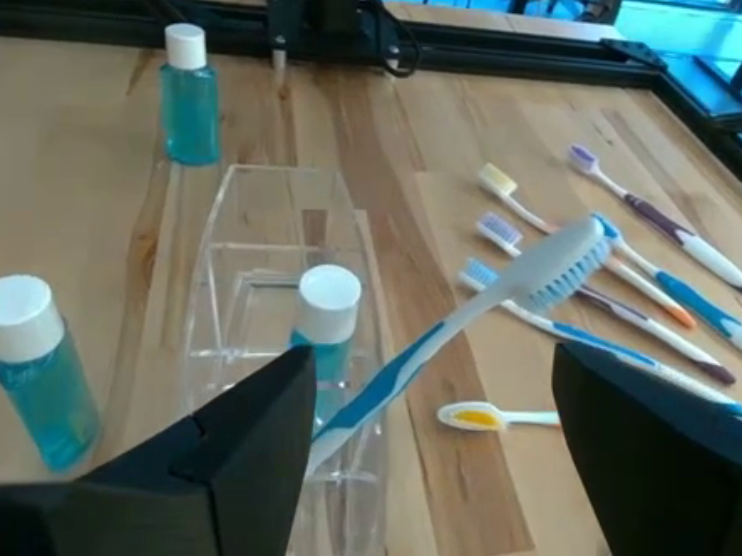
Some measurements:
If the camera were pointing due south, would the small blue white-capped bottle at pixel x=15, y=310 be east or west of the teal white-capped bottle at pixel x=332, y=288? East.
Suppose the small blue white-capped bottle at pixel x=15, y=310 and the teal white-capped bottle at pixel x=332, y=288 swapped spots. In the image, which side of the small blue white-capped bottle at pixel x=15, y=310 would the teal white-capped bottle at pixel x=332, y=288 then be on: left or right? Left.
